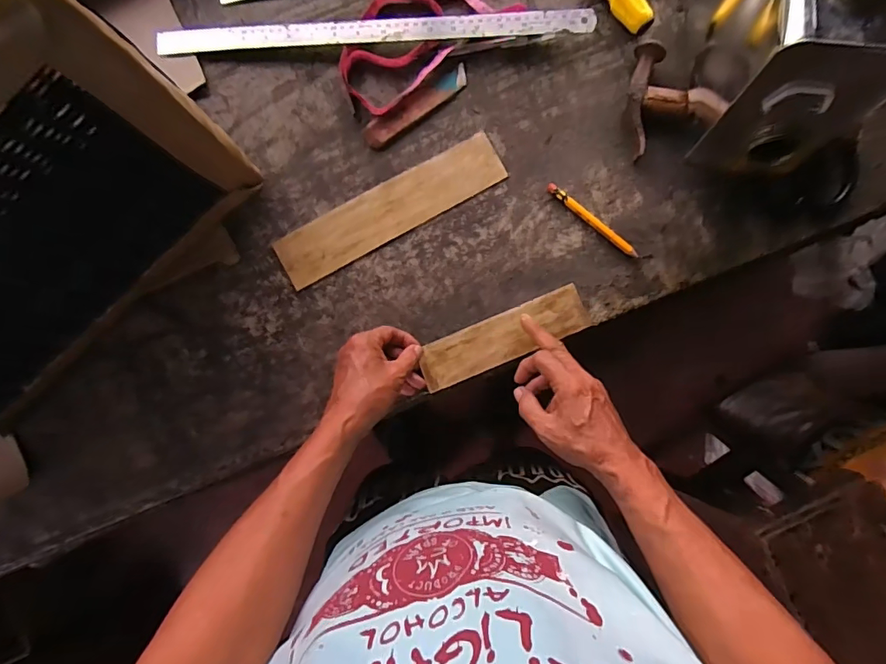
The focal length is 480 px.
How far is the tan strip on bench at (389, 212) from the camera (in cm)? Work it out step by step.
Edges: (284, 268), (497, 152)
True size across the line of sight: about 27.3 cm
Size in pixels = sqrt((497 - 284)^2 + (268 - 152)^2) = 243 px
Distance = focal length * true size / size in pixels = 480 * 27.3 / 243 = 53.9 cm
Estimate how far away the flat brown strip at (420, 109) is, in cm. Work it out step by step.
Edges: (365, 141), (465, 70)
True size across the line of sight: about 13.7 cm
Size in pixels = sqrt((465 - 365)^2 + (141 - 70)^2) = 123 px
Distance = focal length * true size / size in pixels = 480 * 13.7 / 123 = 53.5 cm
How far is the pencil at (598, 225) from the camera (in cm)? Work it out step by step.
Edges: (547, 185), (638, 257)
True size across the line of sight: about 12.6 cm
Size in pixels = sqrt((638 - 547)^2 + (257 - 185)^2) = 116 px
Distance = focal length * true size / size in pixels = 480 * 12.6 / 116 = 52.1 cm
